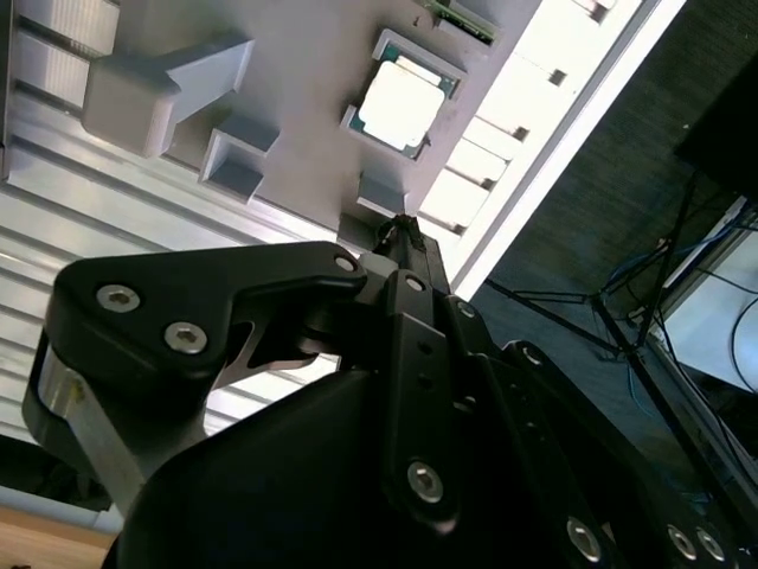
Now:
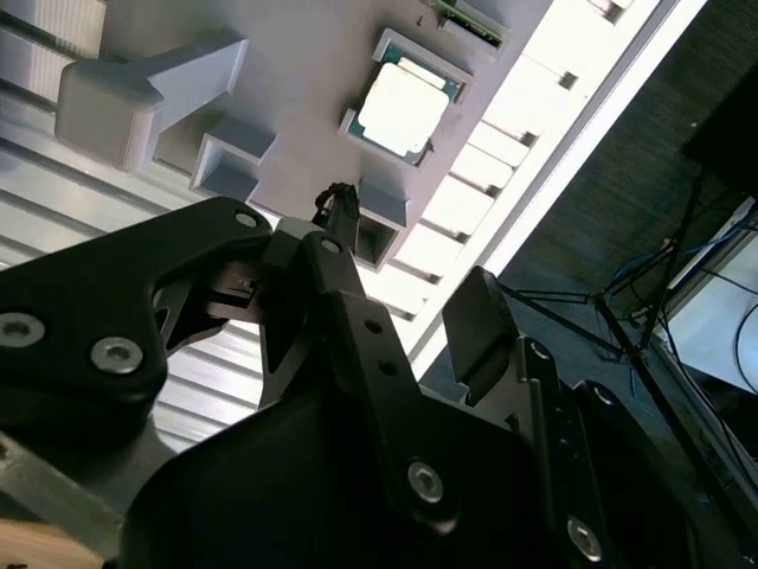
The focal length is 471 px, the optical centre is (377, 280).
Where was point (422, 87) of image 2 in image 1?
[419, 84]
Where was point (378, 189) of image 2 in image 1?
[378, 182]
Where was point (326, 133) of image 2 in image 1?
[327, 128]
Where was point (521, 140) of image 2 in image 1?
[514, 134]
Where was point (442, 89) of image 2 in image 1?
[438, 86]
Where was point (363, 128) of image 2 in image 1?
[363, 123]
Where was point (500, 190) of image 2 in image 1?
[494, 183]
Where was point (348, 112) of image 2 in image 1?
[349, 108]
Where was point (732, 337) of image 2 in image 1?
[728, 335]
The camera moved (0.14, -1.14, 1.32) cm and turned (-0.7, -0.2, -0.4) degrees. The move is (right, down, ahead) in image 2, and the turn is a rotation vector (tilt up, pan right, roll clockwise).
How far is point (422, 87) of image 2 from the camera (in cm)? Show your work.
Same point in image 1: (419, 84)
Lens distortion: small
Corrected for the turn = (419, 84) rotated by (0.7, 0.2, 0.4) degrees = (422, 77)
Parallax in y = 77 - 87 = -10 px
Pixels from centre = 77 - 280 = -203 px
Depth = (focal length · move down - pixels from centre · move ahead) / parallax = (471 · (-1.14) - (-203) · 1.32) / (-10) = (-536.94 - (-267.96)) / (-10) = -268.98 / (-10) = 26.9 cm
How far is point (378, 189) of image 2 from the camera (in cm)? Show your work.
Same point in image 1: (378, 182)
Lens distortion: small
Corrected for the turn = (378, 182) rotated by (0.7, 0.2, 0.4) degrees = (380, 176)
Parallax in y = 176 - 189 = -13 px
Pixels from centre = 176 - 280 = -104 px
Depth = (focal length · move down - pixels from centre · move ahead) / parallax = (471 · (-1.14) - (-104) · 1.32) / (-13) = (-536.94 - (-137.28)) / (-13) = -399.66 / (-13) = 30.7 cm
